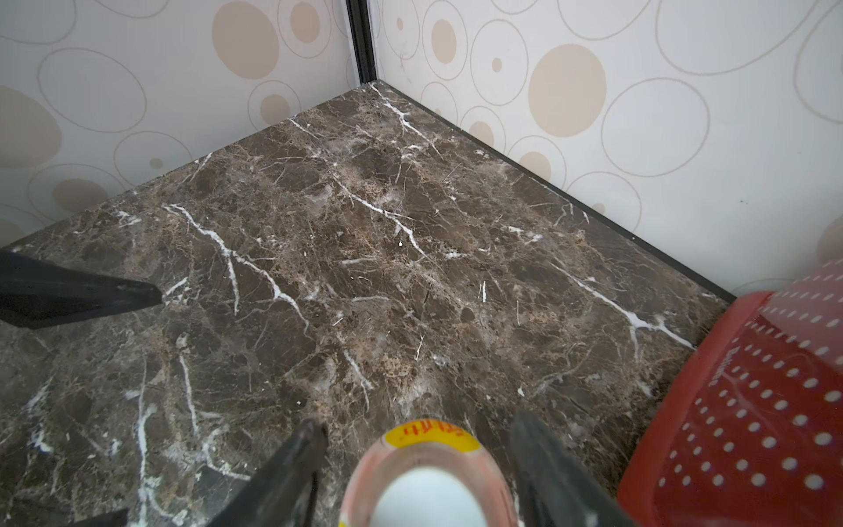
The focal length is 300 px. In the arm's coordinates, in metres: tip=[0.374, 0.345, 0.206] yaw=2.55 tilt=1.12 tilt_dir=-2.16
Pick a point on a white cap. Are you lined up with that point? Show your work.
White cap: at (429, 497)
Spot straight below the gripper: (423, 477)
Error right in the image ≈ 0.002 m
Error up in the image ≈ -0.017 m
Image right, in the arm's axes = (cos(yaw), sin(yaw)) = (cos(2.55), sin(2.55)) = (-0.830, 0.558)
Image up, in the arm's axes = (-sin(yaw), cos(yaw)) = (-0.558, -0.830)
Move = error right × image right + error up × image up = 0.002 × (-0.830, 0.558) + (-0.017) × (-0.558, -0.830) = (0.008, 0.015) m
Goal = tip + move = (0.374, 0.345) + (0.008, 0.015) = (0.382, 0.360) m
Distance to move = √(0.008² + 0.015²) = 0.017 m
Lined up (within 0.02 m)? 0.017 < 0.02, so yes
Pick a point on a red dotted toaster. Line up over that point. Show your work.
Red dotted toaster: at (752, 409)
Spot straight below the gripper: (423, 477)
Error right in the image ≈ 0.197 m
Error up in the image ≈ 0.026 m
Image right, in the arm's axes = (cos(yaw), sin(yaw)) = (cos(2.55), sin(2.55)) = (-0.830, 0.558)
Image up, in the arm's axes = (-sin(yaw), cos(yaw)) = (-0.558, -0.830)
Move = error right × image right + error up × image up = 0.197 × (-0.830, 0.558) + 0.026 × (-0.558, -0.830) = (-0.178, 0.088) m
Goal = tip + move = (0.374, 0.345) + (-0.178, 0.088) = (0.196, 0.433) m
Distance to move = √((-0.178)² + 0.088²) = 0.199 m
Lined up before moving (within 0.02 m)? 0.199 ≥ 0.02, so no
